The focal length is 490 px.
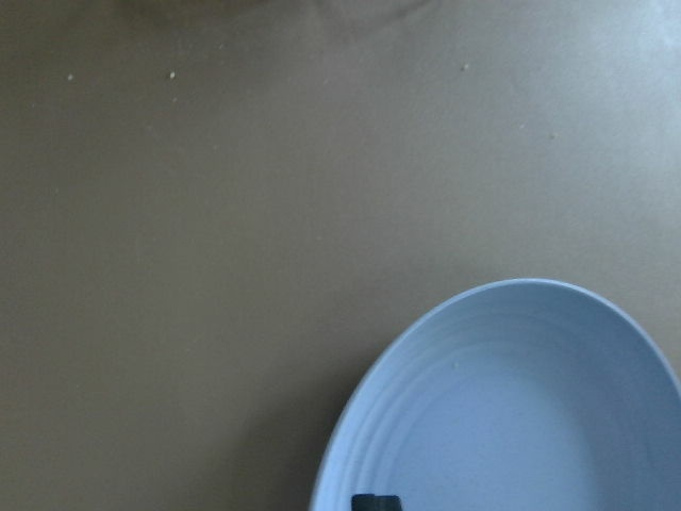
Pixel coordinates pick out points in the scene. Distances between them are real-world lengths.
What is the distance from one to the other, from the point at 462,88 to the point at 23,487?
1.055 feet

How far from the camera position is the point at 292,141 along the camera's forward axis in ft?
0.911

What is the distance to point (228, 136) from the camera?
266 mm

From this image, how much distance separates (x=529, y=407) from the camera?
0.857 ft

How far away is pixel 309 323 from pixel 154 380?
81 mm

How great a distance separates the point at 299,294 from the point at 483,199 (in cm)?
13.7

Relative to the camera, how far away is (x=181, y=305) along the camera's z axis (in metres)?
0.245

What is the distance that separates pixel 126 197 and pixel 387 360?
0.149m

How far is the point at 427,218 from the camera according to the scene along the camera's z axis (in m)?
0.301

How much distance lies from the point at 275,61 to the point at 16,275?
0.172 meters

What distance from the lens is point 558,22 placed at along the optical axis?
0.364 meters

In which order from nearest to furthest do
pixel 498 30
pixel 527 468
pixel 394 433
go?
1. pixel 394 433
2. pixel 527 468
3. pixel 498 30

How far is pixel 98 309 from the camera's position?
0.762 feet

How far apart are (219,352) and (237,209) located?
0.075 meters

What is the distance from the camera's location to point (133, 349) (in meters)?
0.235

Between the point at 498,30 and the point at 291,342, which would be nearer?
the point at 291,342

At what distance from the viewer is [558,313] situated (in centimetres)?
25.4

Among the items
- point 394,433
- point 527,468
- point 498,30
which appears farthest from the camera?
point 498,30

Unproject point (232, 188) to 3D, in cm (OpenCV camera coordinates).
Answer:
(-5.8, -3.7, 26.2)

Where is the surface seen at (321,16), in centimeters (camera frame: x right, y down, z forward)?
(-1.1, -14.4, 29.5)

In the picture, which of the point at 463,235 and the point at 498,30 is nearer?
the point at 463,235

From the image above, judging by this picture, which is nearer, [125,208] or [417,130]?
[125,208]

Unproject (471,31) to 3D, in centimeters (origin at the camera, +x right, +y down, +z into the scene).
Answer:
(8.8, -15.3, 33.4)
